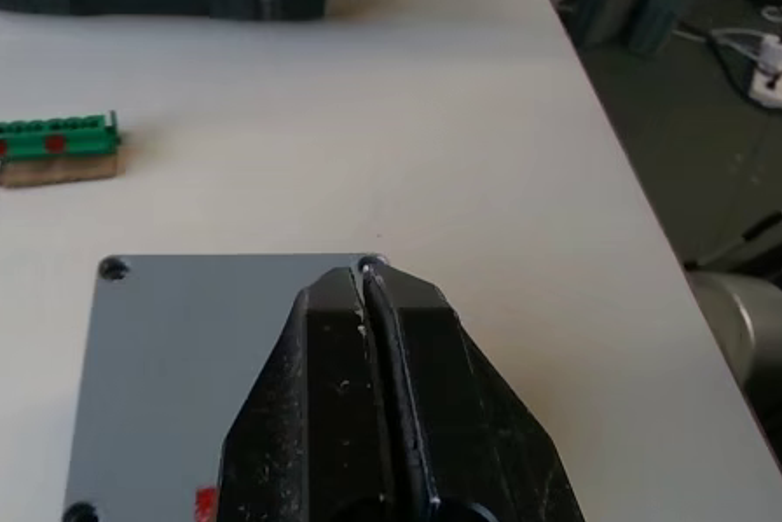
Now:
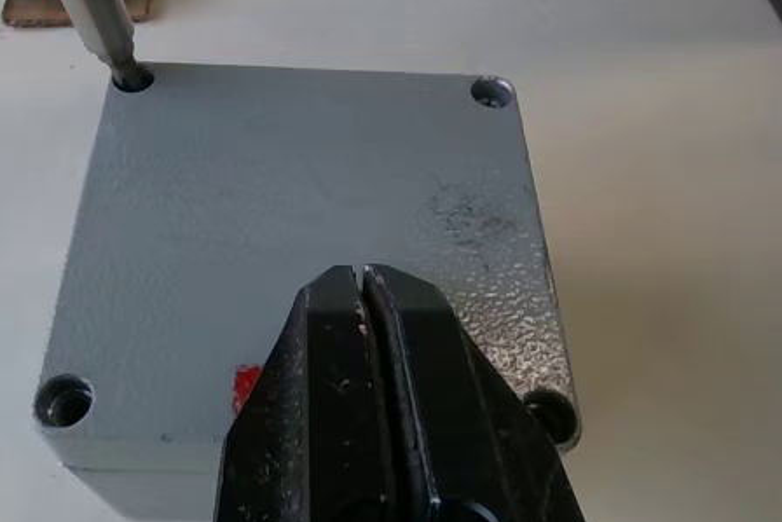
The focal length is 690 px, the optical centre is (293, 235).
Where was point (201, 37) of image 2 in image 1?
[160, 191]
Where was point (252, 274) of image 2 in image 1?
[202, 422]
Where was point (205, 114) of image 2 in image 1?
[165, 298]
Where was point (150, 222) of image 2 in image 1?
[130, 386]
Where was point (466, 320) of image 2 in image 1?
hidden
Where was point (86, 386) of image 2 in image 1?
[94, 509]
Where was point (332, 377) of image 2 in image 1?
on the gripper
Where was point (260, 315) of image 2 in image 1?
[209, 451]
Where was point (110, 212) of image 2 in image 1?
[102, 380]
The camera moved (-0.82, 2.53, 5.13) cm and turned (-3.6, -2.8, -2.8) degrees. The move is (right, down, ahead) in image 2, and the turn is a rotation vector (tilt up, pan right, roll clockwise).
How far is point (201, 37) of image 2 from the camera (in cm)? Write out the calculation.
In image 1: (160, 191)
Lens distortion: small
Corrected for the turn = (160, 191) rotated by (3.6, 2.8, 2.8) degrees = (197, 142)
Parallax in y = 142 - 37 = 105 px
Pixels from centre = 142 - 235 = -93 px
Depth = (focal length * move down - pixels from centre * move ahead) / parallax = (690 * 2.53 - (-93) * 5.13) / 105 = (1745.7 - (-477.09)) / 105 = 2222.79 / 105 = 21.2 cm
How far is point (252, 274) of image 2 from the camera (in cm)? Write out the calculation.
In image 1: (202, 422)
Lens distortion: small
Corrected for the turn = (202, 422) rotated by (3.6, 2.8, 2.8) degrees = (229, 372)
Parallax in y = 372 - 274 = 98 px
Pixels from centre = 372 - 235 = 137 px
Depth = (focal length * move down - pixels from centre * move ahead) / parallax = (690 * 2.53 - 137 * 5.13) / 98 = (1745.7 - 702.81) / 98 = 1042.89 / 98 = 10.6 cm
